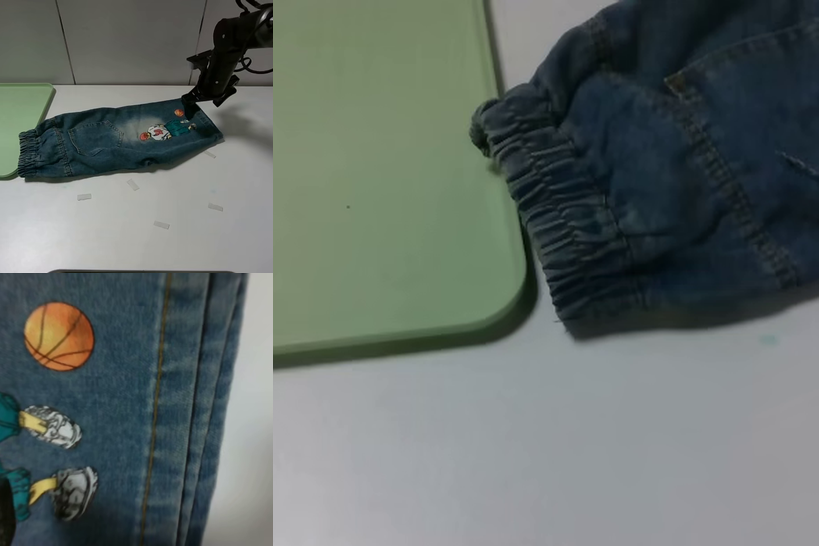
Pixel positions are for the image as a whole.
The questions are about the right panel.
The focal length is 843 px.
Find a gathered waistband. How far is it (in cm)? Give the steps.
Pixel: (574, 237)
Opposite edges: (503, 97), (612, 314)
Apparent size = sqrt((612 - 503)^2 + (314 - 97)^2) = 243 px
Real size: about 12.4 cm
Depth = focal length * real size / apparent size = 843 * 12.4 / 243 = 43.0 cm
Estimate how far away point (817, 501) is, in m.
0.371
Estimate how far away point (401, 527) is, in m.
0.355
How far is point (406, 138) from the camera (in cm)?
45.8
